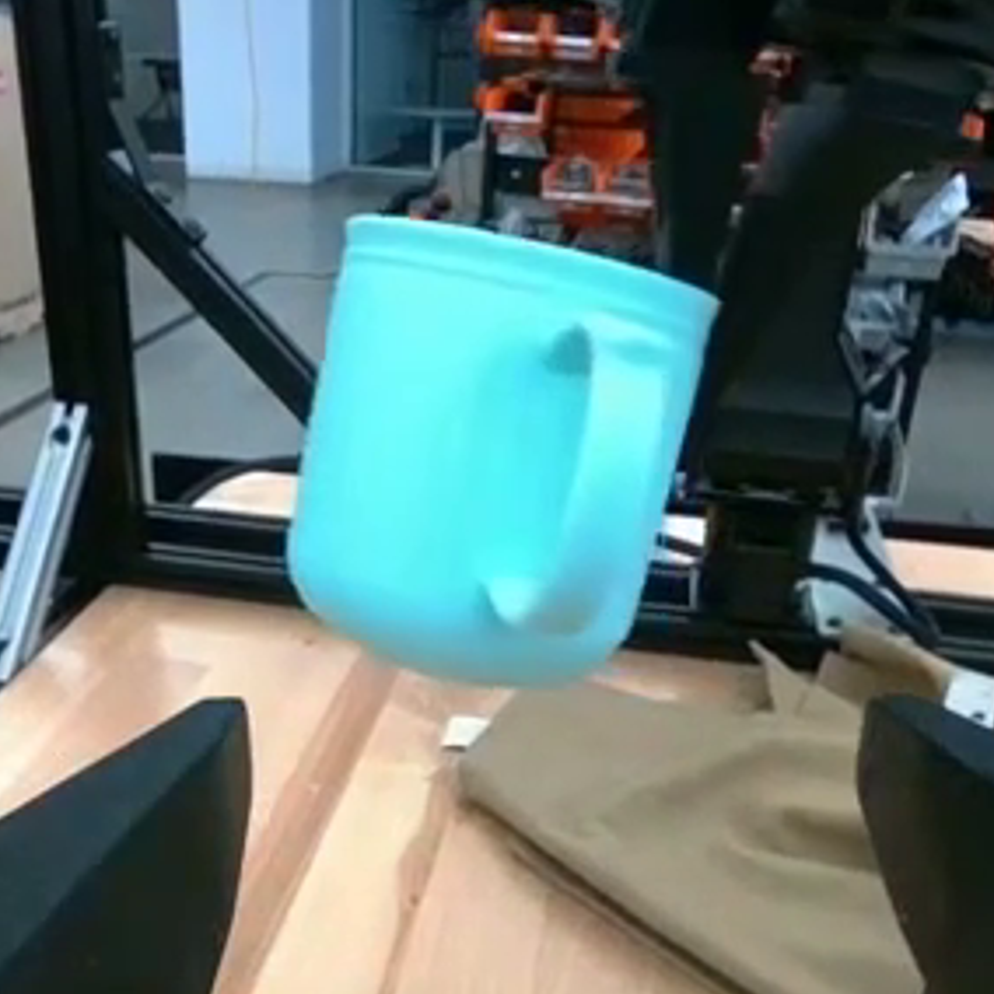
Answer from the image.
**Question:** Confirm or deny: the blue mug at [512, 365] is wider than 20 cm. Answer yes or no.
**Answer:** no

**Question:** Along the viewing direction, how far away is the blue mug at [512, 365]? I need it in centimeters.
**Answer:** around 22.3 cm

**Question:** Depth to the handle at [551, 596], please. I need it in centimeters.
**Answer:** around 22.8 cm

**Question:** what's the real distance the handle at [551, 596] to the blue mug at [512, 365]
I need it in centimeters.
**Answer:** around 4.7 cm

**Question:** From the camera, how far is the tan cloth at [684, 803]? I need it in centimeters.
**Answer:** around 46.5 cm

